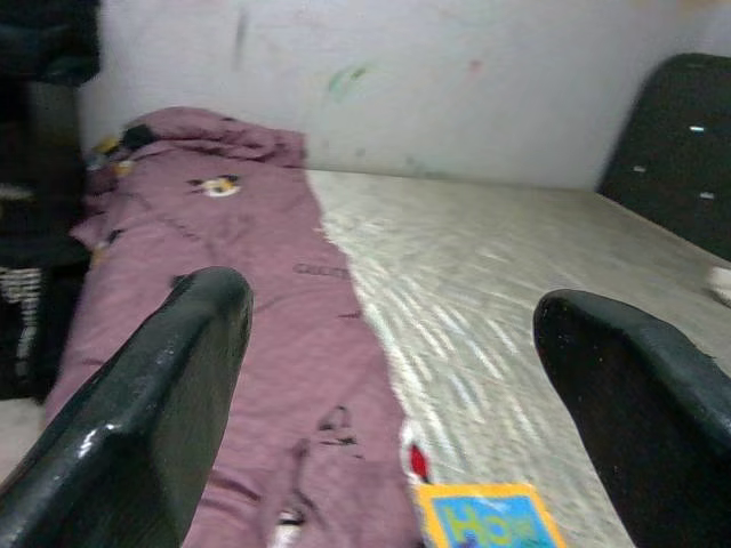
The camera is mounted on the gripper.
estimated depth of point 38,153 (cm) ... 92.0
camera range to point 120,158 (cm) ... 119.8
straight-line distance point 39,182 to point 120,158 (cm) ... 27.5
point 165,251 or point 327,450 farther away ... point 165,251
